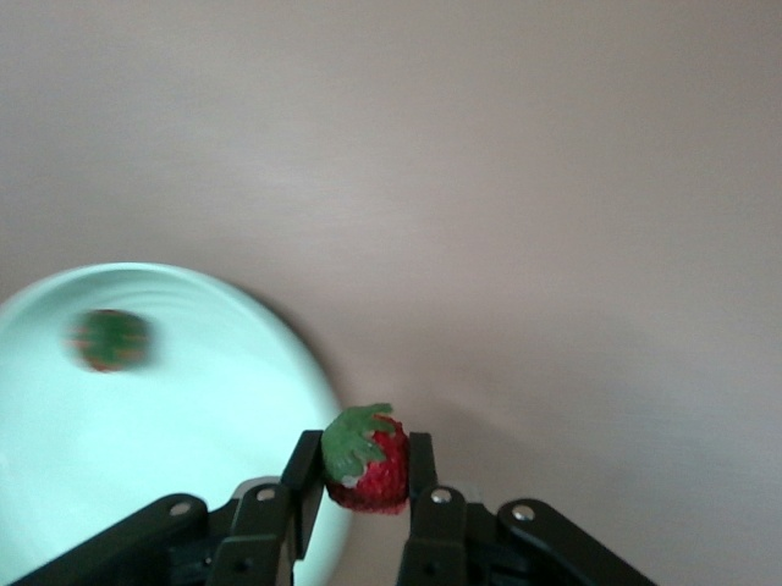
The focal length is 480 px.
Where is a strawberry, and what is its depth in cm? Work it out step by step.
Position in the image: (364, 446)
Edges: (365, 407), (365, 512)
Size in pixels = 512 - 407 = 105 px
Real size ≈ 3.1 cm
Distance from the camera = focal length × real size / size in pixels = 480 × 3.1 / 105 = 14.2 cm
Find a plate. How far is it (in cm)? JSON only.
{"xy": [210, 415], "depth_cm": 24.3}
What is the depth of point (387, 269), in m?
0.239
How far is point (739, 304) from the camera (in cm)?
22.8
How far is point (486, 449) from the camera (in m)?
0.240
